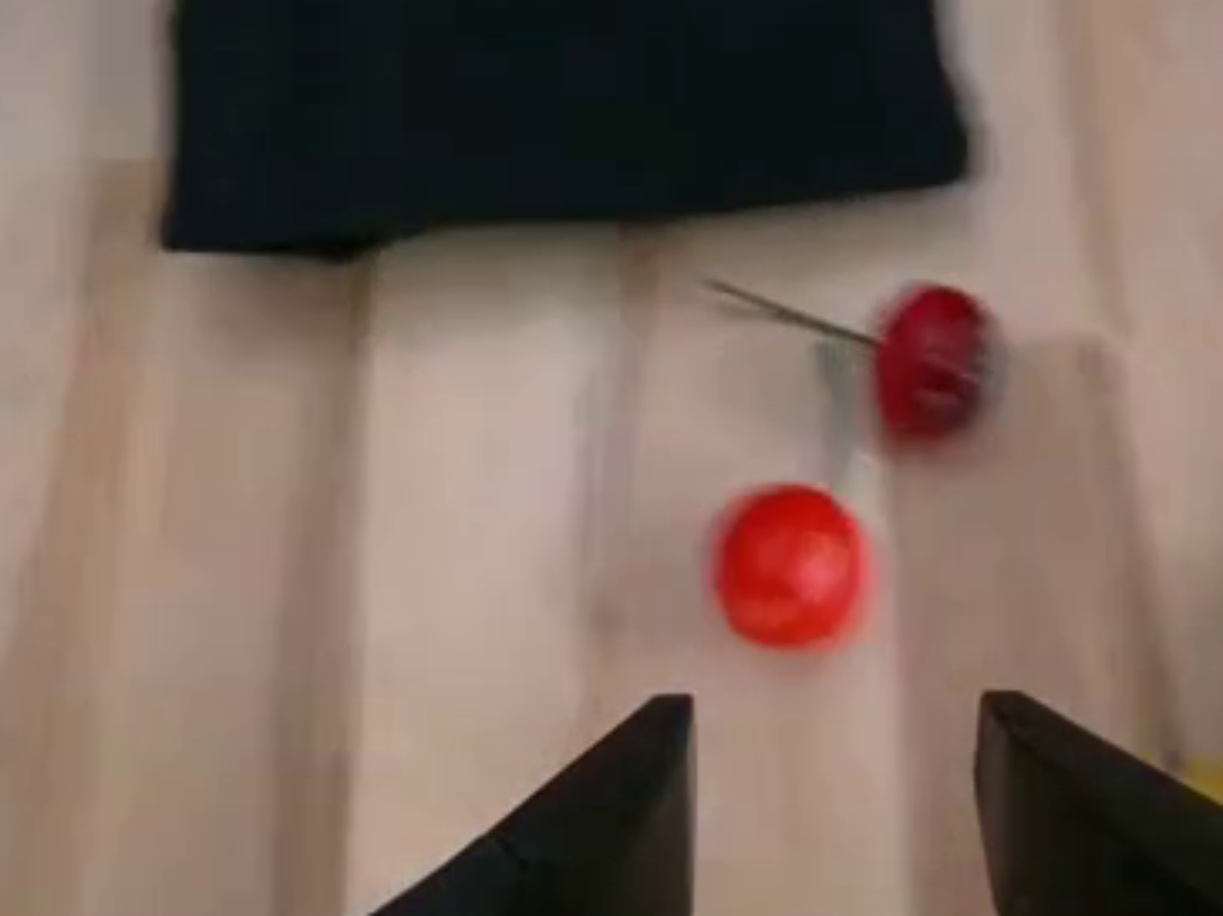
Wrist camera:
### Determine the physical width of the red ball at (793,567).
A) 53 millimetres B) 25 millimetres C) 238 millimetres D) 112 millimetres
B

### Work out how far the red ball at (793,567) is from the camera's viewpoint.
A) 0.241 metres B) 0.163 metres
B

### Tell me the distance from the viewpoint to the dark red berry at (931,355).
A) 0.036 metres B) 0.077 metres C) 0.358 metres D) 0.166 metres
D

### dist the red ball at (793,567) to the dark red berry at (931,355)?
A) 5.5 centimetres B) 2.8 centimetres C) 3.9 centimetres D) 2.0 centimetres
C

